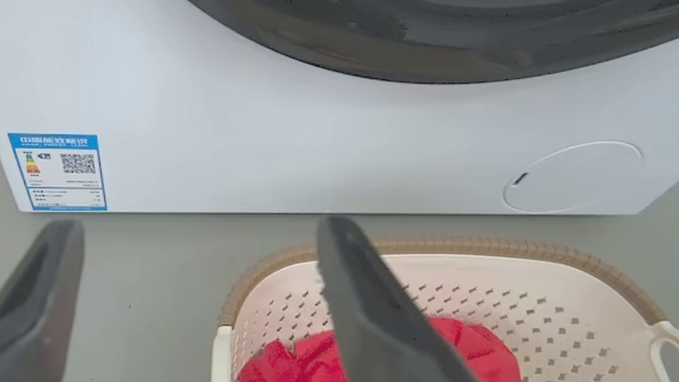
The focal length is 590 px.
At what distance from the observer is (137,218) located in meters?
0.584

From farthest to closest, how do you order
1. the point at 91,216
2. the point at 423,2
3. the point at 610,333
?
the point at 91,216 → the point at 610,333 → the point at 423,2

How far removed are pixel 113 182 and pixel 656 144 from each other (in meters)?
0.506

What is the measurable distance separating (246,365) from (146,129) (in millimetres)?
220

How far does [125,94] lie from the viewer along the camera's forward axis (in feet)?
1.467

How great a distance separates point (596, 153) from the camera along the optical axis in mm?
599

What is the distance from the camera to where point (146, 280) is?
54.5cm

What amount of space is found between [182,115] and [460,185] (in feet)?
0.945

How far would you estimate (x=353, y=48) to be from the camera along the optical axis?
405mm

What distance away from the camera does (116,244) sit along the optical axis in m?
0.559

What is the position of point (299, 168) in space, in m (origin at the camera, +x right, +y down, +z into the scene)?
(-0.037, -0.022, 0.557)

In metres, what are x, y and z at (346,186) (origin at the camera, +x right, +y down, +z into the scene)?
(0.006, -0.005, 0.594)

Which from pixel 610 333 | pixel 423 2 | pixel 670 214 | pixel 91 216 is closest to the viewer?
pixel 423 2

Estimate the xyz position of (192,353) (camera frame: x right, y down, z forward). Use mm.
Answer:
(-130, 147, 514)

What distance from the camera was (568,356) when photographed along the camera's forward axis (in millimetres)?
502

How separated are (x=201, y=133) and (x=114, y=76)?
95 mm

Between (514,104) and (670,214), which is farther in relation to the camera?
(670,214)

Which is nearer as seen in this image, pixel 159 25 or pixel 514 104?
pixel 159 25

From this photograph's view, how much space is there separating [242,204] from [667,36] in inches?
14.56

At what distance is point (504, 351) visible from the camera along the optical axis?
0.512m

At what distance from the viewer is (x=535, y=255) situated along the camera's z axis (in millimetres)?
468

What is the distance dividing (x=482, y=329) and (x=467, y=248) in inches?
3.65
